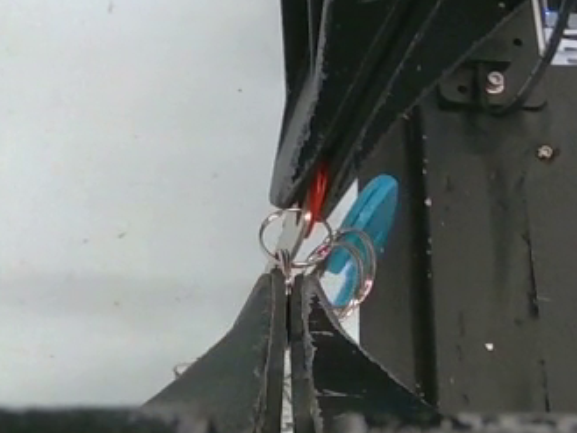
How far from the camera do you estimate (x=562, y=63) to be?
45.3 centimetres

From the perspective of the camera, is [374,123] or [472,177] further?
[472,177]

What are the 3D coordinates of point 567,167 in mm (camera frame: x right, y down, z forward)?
(172, -30, 419)

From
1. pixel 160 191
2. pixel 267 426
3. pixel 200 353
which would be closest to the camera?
pixel 267 426

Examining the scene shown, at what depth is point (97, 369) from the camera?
1.183ft

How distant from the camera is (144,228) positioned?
0.395m

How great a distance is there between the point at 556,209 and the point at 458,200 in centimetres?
5.9

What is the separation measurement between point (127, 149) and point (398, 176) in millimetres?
166

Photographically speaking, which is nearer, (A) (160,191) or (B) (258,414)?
(B) (258,414)

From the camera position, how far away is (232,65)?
445mm

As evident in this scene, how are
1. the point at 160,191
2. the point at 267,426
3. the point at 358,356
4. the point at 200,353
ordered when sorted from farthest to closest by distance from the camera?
1. the point at 160,191
2. the point at 200,353
3. the point at 358,356
4. the point at 267,426

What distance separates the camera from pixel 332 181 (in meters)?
0.166

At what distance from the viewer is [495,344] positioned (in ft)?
1.216

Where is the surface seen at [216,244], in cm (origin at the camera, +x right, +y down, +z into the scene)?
(-4.1, 1.6, 39.3)

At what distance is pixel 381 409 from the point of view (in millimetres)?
80

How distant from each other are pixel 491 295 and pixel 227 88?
8.09 inches

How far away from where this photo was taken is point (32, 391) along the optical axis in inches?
13.91

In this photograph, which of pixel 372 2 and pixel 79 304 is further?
pixel 79 304

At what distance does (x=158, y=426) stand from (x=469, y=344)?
356mm

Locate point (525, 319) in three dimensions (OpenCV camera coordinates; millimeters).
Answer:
(131, 57, 377)

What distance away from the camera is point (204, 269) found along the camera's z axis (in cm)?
38.7

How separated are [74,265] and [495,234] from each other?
0.241 metres

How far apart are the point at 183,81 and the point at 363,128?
0.303 meters
